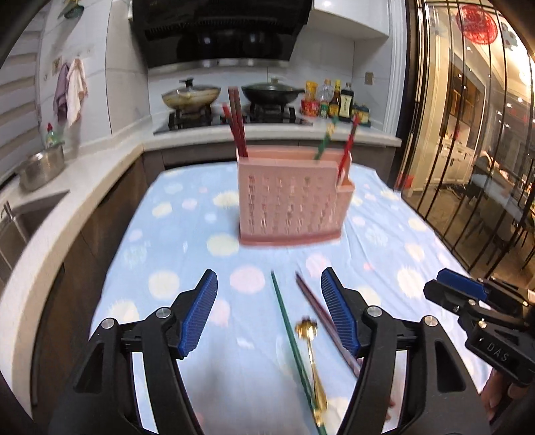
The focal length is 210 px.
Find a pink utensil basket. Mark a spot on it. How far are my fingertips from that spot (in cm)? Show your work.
Where the fingertips would meet: at (267, 271), depth ≈ 13.1 cm
Pink utensil basket: at (292, 201), depth ≈ 29.3 cm
Forward = object depth − fingertip depth = 29.3 − 13.1 = 16.2 cm
Right of the fingertips ≈ 3.5 cm
Down from the fingertips ≈ -5.7 cm
Straight-line distance = √(forward² + right² + down²) = √(16.2² + 3.5² + (-5.7)²) = 17.5 cm
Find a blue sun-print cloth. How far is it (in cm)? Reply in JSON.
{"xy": [240, 376], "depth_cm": 17.0}
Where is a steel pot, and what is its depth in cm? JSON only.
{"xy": [192, 97], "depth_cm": 79.8}
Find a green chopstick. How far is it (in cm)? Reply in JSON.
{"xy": [300, 364], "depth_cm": 18.3}
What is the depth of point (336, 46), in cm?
104.5
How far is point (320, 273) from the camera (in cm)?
29.5
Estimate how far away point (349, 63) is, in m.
1.14
